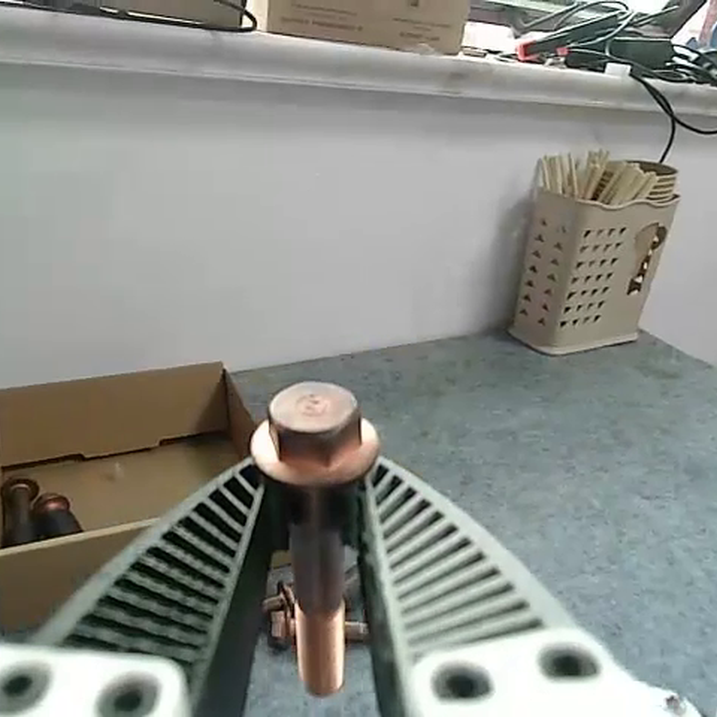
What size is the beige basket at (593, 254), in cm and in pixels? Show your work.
Actual size ≈ 15.3 cm
Opposite edges: (577, 349), (605, 206)
Size in pixels = √((605 - 577)² + (349 - 206)²) = 146 px
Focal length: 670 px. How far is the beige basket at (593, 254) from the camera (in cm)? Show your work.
Depth = focal length × actual size / size in pixels = 670 × 15.3 / 146 = 70.2 cm
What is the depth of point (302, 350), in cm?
61.6
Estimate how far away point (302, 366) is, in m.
0.614
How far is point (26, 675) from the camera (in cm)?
7.4
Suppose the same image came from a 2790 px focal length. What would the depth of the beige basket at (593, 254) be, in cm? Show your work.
Depth = focal length × actual size / size in pixels = 2790 × 15.3 / 146 = 292.4 cm
